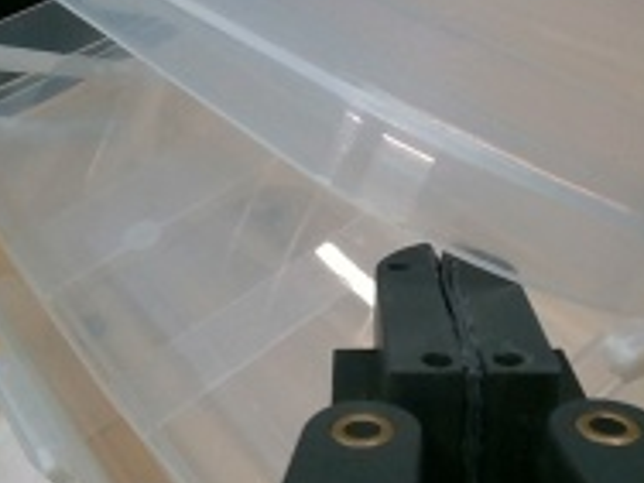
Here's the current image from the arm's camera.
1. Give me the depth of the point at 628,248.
Maybe 89 millimeters.
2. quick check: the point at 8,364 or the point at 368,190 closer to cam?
The point at 368,190, it seems.
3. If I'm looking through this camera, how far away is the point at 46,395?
Roughly 251 millimeters from the viewpoint.
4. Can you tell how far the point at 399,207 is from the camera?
The depth is 111 millimeters.
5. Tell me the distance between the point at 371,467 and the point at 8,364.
About 228 millimeters.
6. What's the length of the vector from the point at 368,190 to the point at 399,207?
I get 7 millimeters.
